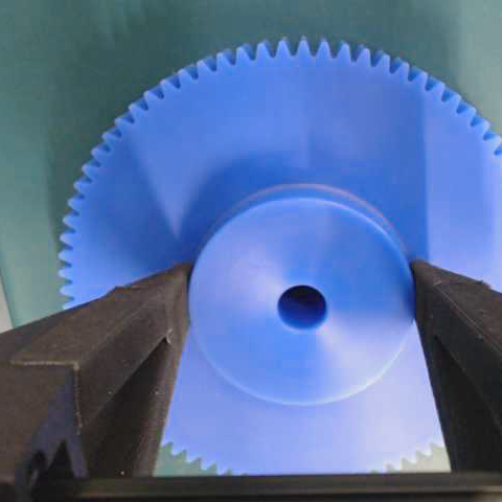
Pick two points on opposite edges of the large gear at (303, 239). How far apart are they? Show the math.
Real size ~ 12.1 cm
Opposite edges: (173, 443), (414, 67)
Size in the image = sqrt((414 - 173)**2 + (443 - 67)**2) = 447 px
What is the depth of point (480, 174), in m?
0.166
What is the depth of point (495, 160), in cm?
16.5
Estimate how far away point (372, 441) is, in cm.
18.8
